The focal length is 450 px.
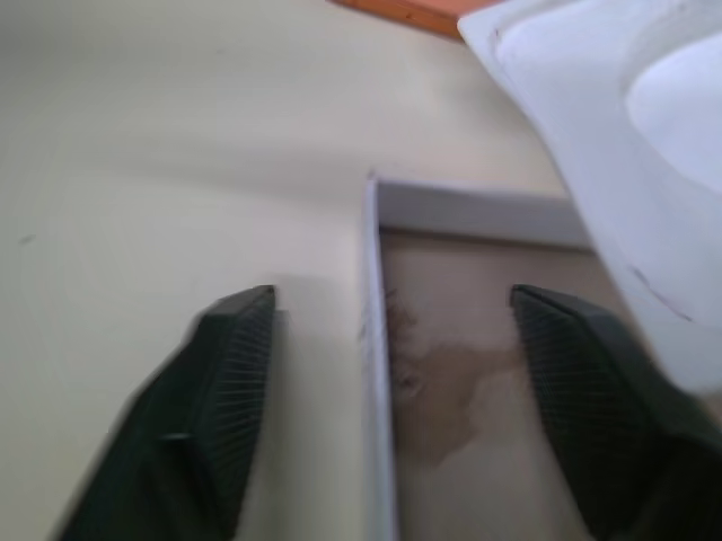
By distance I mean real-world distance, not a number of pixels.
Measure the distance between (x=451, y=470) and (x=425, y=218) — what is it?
0.06 meters

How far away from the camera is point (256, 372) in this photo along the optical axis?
0.09 meters

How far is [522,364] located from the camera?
0.351 feet

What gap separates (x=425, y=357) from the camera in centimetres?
10.6

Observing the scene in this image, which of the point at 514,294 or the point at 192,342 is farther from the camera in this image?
the point at 514,294

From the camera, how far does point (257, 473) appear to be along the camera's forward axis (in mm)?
86

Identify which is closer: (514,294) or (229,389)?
(229,389)

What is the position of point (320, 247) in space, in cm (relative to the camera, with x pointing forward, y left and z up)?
(11.9, 0.9, 0.6)

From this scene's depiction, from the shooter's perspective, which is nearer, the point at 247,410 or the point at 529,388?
the point at 247,410

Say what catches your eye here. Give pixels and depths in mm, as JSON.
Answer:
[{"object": "box wall", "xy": [379, 393], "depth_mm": 83}]

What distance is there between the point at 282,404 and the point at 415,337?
0.115 ft

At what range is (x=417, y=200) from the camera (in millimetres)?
113

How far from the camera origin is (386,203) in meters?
0.12

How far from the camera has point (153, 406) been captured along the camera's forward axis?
0.200 ft

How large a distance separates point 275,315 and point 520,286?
0.184ft

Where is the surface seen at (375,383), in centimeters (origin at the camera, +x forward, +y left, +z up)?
(8.6, -0.4, -2.2)

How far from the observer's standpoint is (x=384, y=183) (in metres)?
0.11
